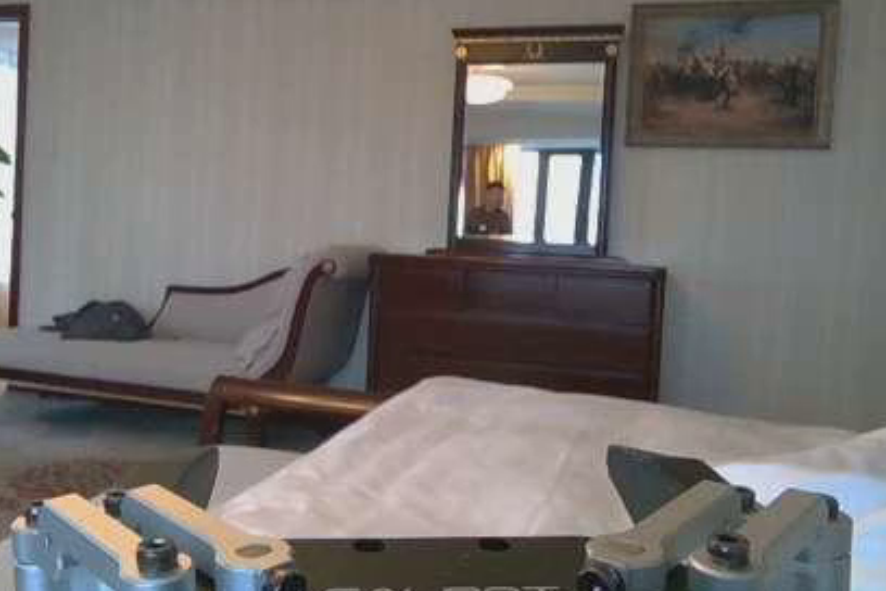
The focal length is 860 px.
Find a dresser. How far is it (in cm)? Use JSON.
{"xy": [554, 322], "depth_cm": 321.2}
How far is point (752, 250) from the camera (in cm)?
341.4
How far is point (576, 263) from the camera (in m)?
3.183
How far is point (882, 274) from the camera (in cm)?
327.6
